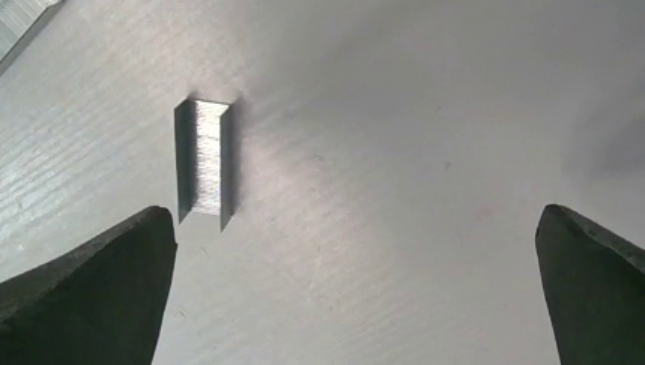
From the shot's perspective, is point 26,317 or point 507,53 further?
point 507,53

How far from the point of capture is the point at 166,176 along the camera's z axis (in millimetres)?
184

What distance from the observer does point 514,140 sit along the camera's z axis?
15.6 centimetres

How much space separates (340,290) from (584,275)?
85mm

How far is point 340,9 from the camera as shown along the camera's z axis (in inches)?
5.92

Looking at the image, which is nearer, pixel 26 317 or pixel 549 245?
pixel 26 317

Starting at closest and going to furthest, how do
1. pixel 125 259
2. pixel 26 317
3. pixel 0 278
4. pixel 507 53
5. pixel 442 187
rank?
pixel 26 317 → pixel 125 259 → pixel 507 53 → pixel 442 187 → pixel 0 278

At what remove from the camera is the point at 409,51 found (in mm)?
151

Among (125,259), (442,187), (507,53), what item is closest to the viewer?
(125,259)

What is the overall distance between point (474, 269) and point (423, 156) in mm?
37

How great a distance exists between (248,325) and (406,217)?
0.07m

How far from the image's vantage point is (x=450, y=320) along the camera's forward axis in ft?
0.61

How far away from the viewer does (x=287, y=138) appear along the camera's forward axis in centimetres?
17.0

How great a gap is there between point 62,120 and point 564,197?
0.14 metres

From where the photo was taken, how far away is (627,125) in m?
0.15

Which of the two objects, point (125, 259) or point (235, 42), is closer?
point (125, 259)

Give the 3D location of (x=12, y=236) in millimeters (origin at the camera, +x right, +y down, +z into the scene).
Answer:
(-96, 16, 207)

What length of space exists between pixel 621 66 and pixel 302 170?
0.08m

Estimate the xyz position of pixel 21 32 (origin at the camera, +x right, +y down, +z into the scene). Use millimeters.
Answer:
(-78, -40, 172)

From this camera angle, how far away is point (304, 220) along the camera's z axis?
181mm

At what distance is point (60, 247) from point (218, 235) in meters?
0.05

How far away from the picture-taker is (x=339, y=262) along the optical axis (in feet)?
0.61

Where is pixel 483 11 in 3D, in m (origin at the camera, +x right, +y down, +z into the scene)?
(0.037, -0.039, 0.143)
